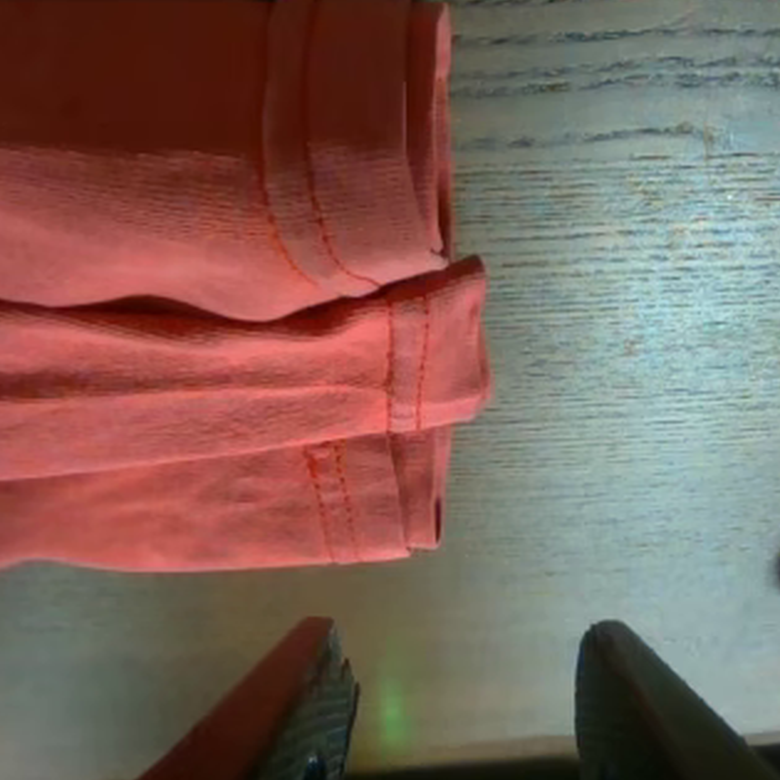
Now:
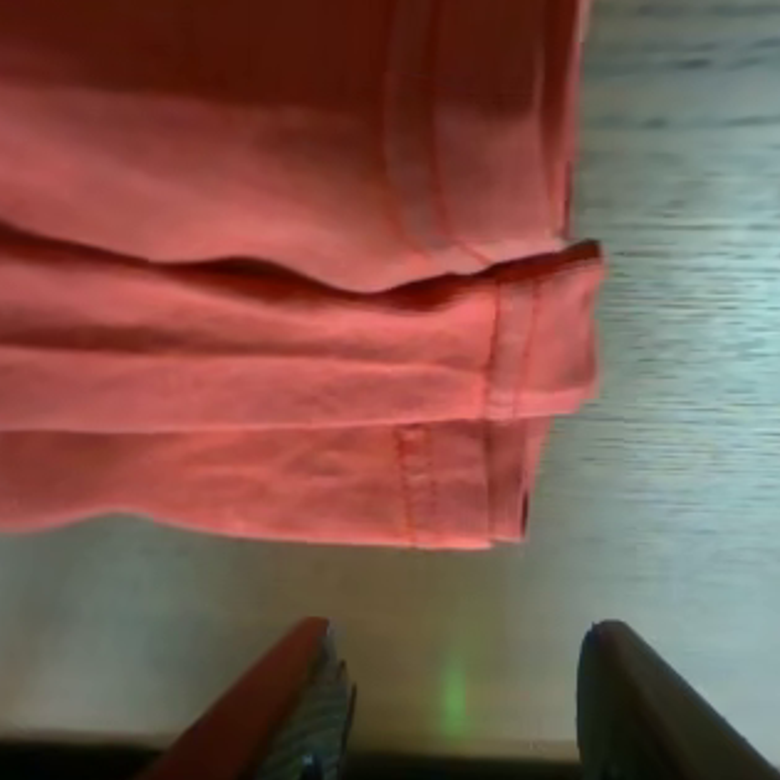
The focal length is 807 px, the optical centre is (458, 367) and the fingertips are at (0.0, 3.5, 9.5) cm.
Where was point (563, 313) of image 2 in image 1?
[453, 325]
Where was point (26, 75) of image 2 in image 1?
out of view
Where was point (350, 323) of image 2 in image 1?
[250, 352]
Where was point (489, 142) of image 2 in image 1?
[364, 172]
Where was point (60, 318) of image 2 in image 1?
out of view
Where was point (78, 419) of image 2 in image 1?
out of view
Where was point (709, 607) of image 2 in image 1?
[621, 592]
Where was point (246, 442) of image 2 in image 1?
[158, 476]
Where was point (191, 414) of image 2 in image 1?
[100, 454]
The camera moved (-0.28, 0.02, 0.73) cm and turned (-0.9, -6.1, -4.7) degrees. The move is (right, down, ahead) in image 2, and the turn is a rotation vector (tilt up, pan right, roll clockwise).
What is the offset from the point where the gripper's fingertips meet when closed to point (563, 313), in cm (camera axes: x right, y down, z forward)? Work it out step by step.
In image 1: (453, 325)
Lens distortion: small
Without the rotation = (453, 325) rotated by (0.9, 6.1, 4.7) degrees = (543, 315)
Disparity in x = 543 - 563 = -20 px
Pixels from centre = 543 - 458 = 85 px
Depth = (focal length * move right - pixels from centre * move ahead) / disparity = (807 * (-0.28) - 85 * 0.73) / (-20) = (-225.96 - 62.05) / (-20) = -288.01 / (-20) = 14.4 cm
Right of the camera = (x - centre x) * depth / focal length = (563 - 458) * 14.4 / 807 = 1.9 cm
Down from the camera = (y - centre y) * depth / focal length = (313 - 367) * 14.4 / 807 = -1.0 cm
Offset = (right, down, depth) - fingertips = (1.9, -1.0, 14.4) - (0.0, 3.5, 9.5) = (1.9, -4.5, 4.9) cm
Between the fingers? no
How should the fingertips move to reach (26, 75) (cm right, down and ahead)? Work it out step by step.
In image 1: out of view, so can't triangulate
Estimated depth ≈ 11.1 cm
Right of the camera = (x - centre x) * depth / focal length = (26 - 458) * 11.1 / 807 = -5.9 cm
Down from the camera = (y - centre y) * depth / focal length = (75 - 367) * 11.1 / 807 = -4.0 cm
Offset = (right, down, depth) - fingertips = (-5.9, -4.0, 11.1) - (0.0, 3.5, 9.5) = (-5.9, -7.5, 1.6) cm
Between the fingers? no
